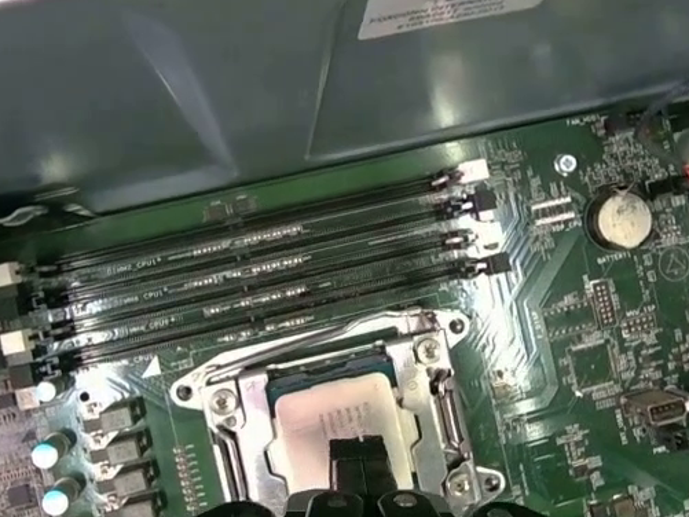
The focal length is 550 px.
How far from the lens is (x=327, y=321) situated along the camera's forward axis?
18.4cm

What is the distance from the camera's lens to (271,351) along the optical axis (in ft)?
0.59

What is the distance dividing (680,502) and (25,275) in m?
0.23

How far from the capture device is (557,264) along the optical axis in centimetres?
19.5

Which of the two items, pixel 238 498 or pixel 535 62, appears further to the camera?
pixel 238 498

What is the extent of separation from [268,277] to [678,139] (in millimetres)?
171

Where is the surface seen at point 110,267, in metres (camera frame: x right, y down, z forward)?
(-0.076, 0.003, 0.176)

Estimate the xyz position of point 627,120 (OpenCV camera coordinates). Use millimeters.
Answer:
(103, -50, 199)

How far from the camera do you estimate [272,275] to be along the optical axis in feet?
0.60

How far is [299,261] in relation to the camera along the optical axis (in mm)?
183

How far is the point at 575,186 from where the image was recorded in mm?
196

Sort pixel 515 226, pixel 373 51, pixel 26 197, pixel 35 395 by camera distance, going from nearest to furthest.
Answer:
pixel 373 51 < pixel 26 197 < pixel 35 395 < pixel 515 226

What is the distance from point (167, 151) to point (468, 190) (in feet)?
0.32

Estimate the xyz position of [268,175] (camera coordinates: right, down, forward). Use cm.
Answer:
(-2.4, -2.7, 17.3)

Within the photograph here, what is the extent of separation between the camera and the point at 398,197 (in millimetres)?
186

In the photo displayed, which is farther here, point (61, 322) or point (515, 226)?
point (515, 226)

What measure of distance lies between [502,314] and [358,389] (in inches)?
2.26

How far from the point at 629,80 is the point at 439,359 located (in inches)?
4.12

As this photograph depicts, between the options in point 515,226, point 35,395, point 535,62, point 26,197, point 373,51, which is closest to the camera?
point 373,51

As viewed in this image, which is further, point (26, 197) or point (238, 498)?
point (238, 498)

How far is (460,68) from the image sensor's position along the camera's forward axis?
111 mm

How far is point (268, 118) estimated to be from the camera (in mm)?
114

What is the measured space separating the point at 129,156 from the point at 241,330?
3.05 inches
